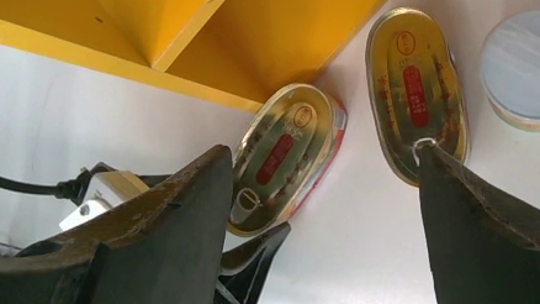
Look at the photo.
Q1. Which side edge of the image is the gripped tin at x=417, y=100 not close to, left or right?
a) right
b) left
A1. b

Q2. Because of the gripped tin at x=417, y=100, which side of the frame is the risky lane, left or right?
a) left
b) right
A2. b

